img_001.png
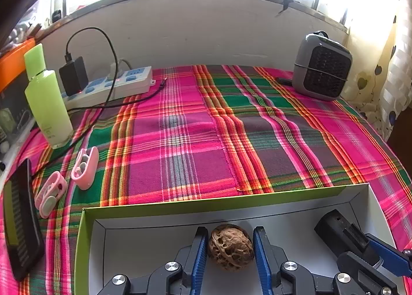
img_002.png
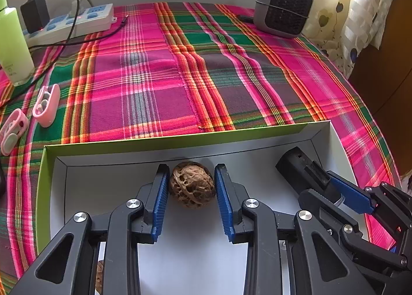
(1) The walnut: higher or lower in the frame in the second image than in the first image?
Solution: higher
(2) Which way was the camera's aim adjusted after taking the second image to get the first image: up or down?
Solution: up
